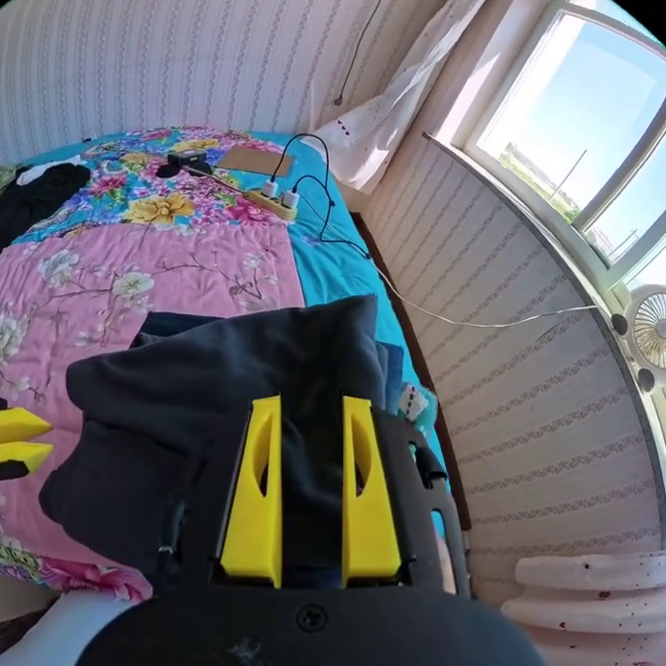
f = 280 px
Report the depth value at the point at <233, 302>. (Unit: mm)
578 millimetres
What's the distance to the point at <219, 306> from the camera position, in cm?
56.1 centimetres
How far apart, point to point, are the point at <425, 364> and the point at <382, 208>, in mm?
1032 millimetres
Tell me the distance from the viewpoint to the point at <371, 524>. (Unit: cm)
5.9 centimetres
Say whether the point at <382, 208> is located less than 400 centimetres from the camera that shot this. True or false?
True
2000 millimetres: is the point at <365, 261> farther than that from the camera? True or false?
False
